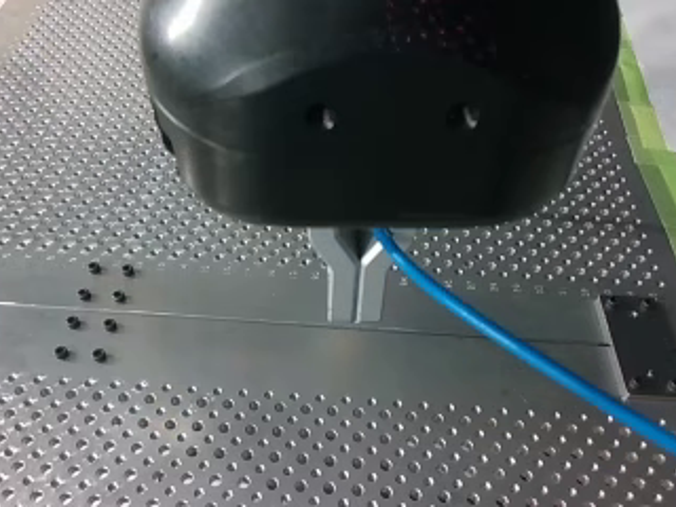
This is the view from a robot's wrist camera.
The camera depth at the surface at <34, 408> is 47.1 centimetres.
The camera sees the surface at <658, 231> at a depth of 63.7 centimetres.
From the viewpoint of this photo, the surface at <191, 252> is 58.7 centimetres away.
Looking at the surface at <144, 372> and the surface at <113, 239>, the one further back is the surface at <113, 239>.
